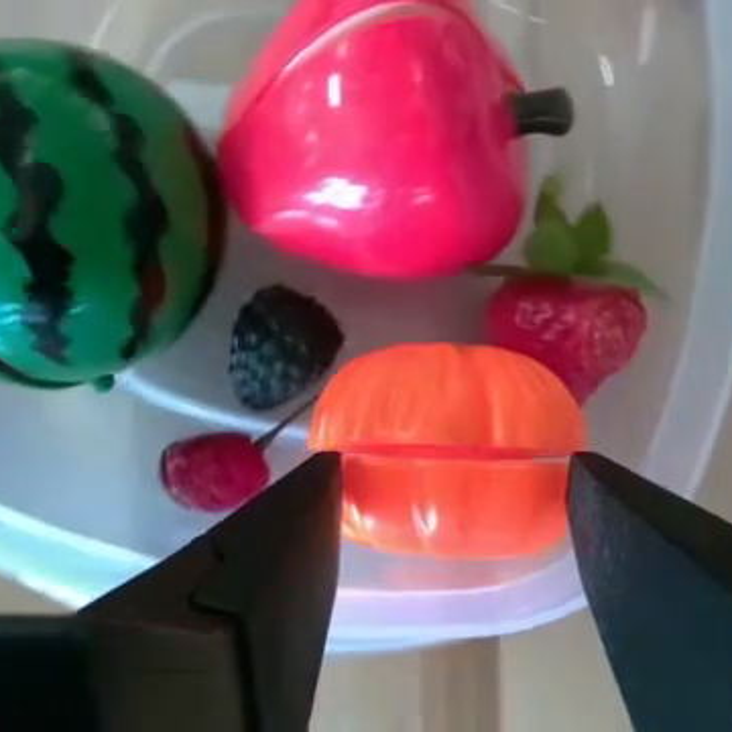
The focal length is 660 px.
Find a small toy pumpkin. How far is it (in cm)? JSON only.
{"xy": [450, 419], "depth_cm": 10.6}
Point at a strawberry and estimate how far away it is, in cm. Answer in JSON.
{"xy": [568, 308], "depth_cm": 14.0}
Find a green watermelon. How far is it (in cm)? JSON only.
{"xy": [33, 212], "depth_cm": 9.8}
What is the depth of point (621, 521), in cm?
8.6
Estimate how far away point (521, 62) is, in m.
0.164
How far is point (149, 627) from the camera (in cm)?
4.2
